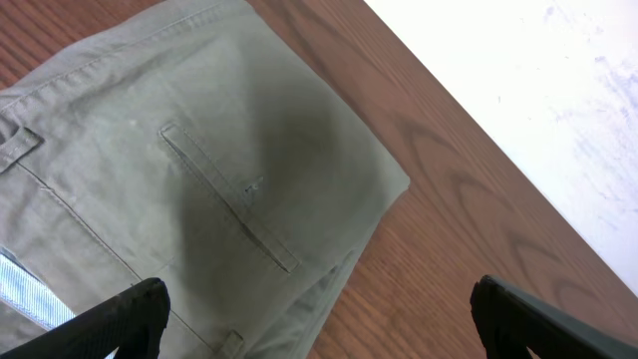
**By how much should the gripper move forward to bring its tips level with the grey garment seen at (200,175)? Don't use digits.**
Thirteen centimetres.

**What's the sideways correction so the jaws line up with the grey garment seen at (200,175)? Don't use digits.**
Eight centimetres left.

